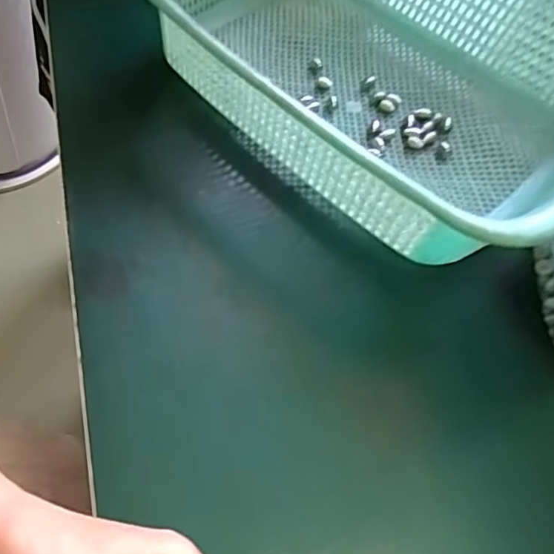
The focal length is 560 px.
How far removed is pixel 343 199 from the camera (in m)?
0.342

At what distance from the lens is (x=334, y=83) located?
0.425m

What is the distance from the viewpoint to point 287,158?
1.164ft

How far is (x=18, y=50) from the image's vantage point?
3.013 feet

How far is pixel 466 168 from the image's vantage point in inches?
15.93

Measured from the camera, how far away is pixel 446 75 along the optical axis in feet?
1.463

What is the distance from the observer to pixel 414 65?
448 mm

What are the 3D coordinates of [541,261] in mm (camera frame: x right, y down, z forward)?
(135, -10, 354)

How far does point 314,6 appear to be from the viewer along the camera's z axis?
45.2 cm

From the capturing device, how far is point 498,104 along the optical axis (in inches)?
17.24
